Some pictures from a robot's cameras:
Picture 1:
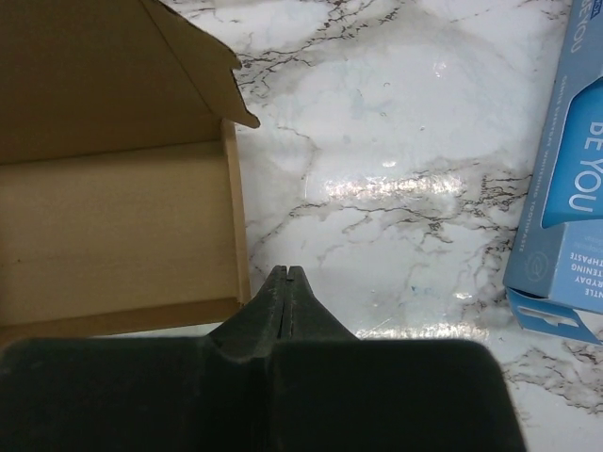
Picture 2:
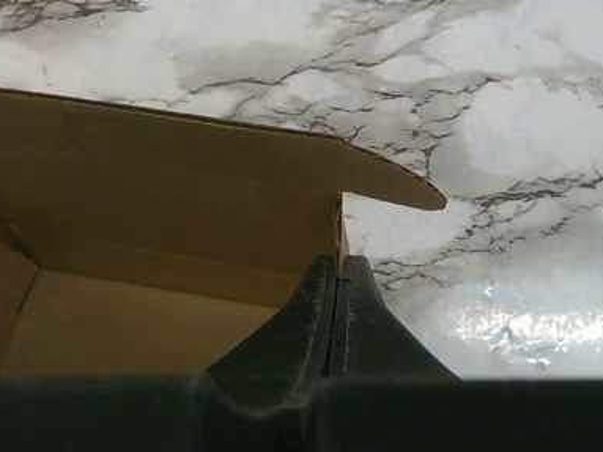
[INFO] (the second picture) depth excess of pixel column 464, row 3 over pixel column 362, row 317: 5.6 inches
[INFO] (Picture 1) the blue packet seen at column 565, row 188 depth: 6.6 inches
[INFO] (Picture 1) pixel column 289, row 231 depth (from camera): 7.2 inches
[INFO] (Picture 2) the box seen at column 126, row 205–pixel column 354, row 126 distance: 4.1 inches
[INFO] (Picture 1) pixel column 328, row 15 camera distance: 7.3 inches
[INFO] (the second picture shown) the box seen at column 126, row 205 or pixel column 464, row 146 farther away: pixel column 464, row 146
